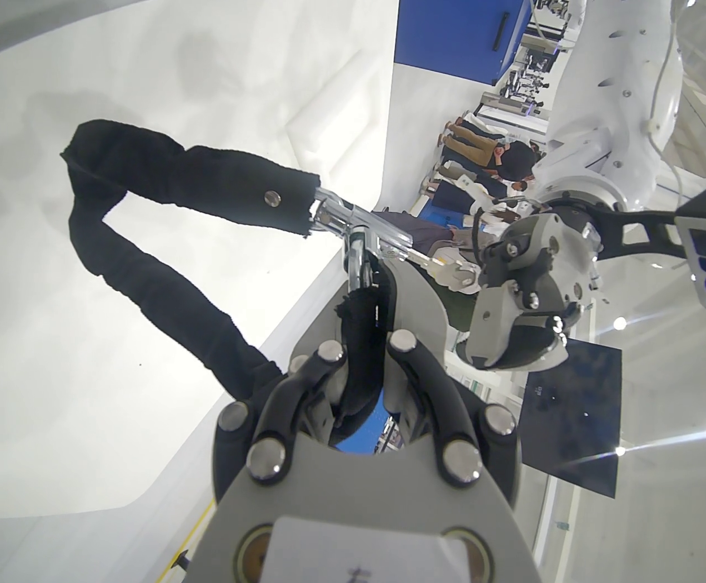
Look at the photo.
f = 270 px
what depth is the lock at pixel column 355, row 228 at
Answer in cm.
11.8
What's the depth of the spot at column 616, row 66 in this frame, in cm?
18.1
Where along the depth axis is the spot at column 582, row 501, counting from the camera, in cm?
296.1
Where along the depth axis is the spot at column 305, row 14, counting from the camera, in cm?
32.7
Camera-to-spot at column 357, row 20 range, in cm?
40.6
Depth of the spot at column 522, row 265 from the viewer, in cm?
15.5
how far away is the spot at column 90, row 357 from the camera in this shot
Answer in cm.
30.5
